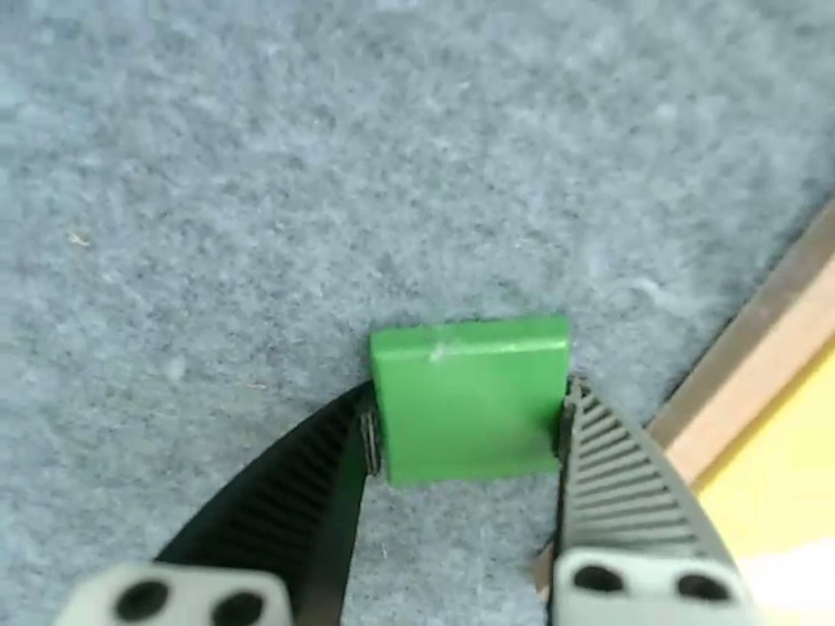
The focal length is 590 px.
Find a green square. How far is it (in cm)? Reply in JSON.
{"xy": [471, 391], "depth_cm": 11.2}
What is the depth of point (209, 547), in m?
0.083
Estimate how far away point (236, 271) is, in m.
0.109
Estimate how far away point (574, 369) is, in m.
0.116
